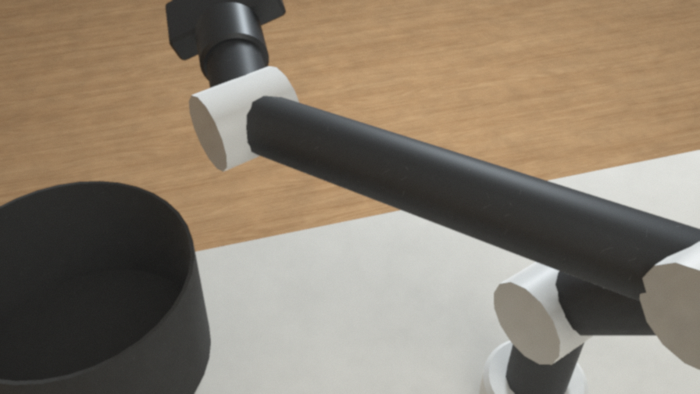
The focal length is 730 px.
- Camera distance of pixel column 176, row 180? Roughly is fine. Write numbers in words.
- Seventy-one inches.
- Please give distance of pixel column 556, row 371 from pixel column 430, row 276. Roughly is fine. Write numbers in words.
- Eight inches.
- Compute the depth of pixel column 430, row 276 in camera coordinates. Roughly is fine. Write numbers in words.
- Twenty-eight inches.
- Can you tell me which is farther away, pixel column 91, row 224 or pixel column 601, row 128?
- Pixel column 601, row 128.
